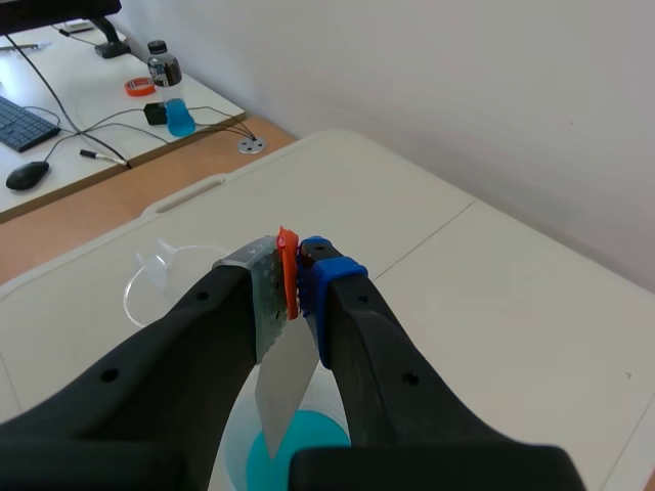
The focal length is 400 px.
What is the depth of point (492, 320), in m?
0.399
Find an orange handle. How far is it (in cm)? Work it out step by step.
Location: (289, 269)
Edges: (286, 229), (288, 318)
Size in the image = √((288 − 286)² + (318 − 229)²) = 89 px
Physical size ≈ 2.8 cm
Depth = focal length × physical size ÷ size in the image = 400 × 2.8 ÷ 89 = 12.6 cm
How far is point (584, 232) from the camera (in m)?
0.590
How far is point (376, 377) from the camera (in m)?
0.066
